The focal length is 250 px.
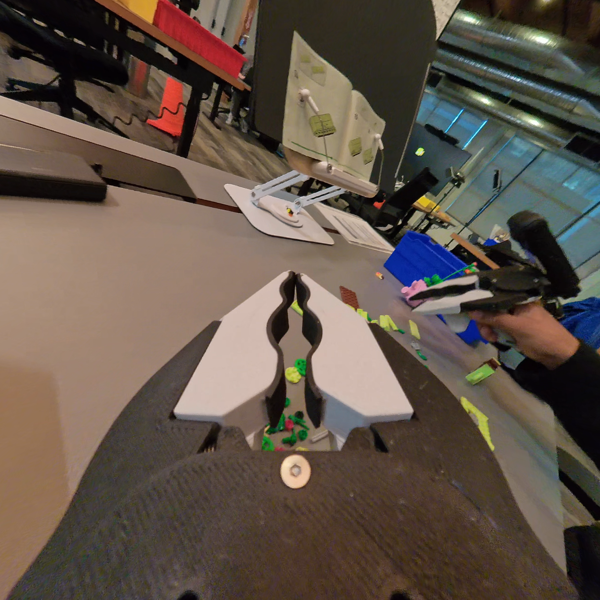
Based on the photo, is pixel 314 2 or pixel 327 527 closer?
pixel 327 527

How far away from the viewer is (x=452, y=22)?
385.9 cm

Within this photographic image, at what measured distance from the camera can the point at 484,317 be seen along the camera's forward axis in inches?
13.83

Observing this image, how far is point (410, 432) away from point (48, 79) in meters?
3.257

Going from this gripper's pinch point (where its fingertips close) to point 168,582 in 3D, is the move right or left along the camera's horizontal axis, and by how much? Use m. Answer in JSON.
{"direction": "left", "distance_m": 0.020}

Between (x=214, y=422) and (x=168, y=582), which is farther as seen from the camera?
(x=214, y=422)

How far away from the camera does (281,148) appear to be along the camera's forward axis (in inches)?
190.33

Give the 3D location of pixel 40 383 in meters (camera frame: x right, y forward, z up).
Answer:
(-0.148, 0.144, -0.048)

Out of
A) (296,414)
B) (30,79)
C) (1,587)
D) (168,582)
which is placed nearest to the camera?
(168,582)

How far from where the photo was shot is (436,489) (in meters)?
0.048

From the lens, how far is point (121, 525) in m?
0.043

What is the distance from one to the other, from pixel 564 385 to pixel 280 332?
46.3 centimetres

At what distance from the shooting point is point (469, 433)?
0.199ft

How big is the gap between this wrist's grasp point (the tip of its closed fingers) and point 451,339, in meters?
0.500

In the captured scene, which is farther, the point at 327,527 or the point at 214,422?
the point at 214,422

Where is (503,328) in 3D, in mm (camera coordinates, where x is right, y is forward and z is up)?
(288, 356, -40)

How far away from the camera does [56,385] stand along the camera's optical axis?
0.147 metres

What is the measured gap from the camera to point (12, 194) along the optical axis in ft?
0.735

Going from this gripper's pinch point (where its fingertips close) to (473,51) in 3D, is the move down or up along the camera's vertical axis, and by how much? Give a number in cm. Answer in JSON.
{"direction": "up", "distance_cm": 396.2}

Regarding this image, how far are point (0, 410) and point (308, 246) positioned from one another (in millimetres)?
439

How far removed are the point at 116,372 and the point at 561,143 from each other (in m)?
7.136

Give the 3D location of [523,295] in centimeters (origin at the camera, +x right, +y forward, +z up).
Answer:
(27.9, 31.4, 0.5)

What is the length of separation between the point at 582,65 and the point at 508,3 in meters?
1.367

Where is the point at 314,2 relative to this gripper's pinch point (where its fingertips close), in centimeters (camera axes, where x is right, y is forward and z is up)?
(1.6, 11.2, 29.9)

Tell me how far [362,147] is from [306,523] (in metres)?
0.497

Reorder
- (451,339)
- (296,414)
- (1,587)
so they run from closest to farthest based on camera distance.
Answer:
(1,587) < (296,414) < (451,339)

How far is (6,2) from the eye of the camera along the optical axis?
126.8 cm
